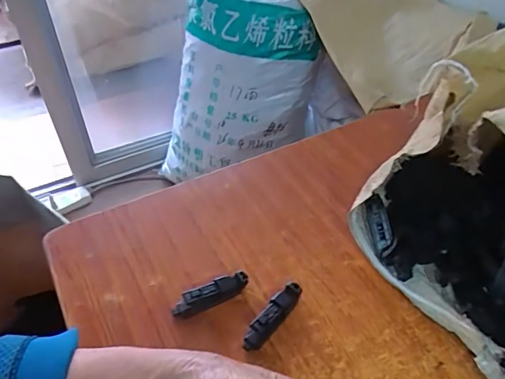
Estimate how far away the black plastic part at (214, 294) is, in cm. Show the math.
Opposite edges: (171, 311), (248, 277)
Actual size ≈ 8.0 cm
Apparent size = √((248 − 171)² + (311 − 277)²) = 84 px
Focal length ≈ 440 px
Depth = focal length × actual size / apparent size = 440 × 8.0 / 84 = 41.9 cm
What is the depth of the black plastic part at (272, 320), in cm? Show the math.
Opposite edges: (298, 284), (243, 348)
Actual size ≈ 7.8 cm
Apparent size = √((298 − 243)² + (348 − 284)²) = 84 px
Depth = focal length × actual size / apparent size = 440 × 7.8 / 84 = 40.9 cm
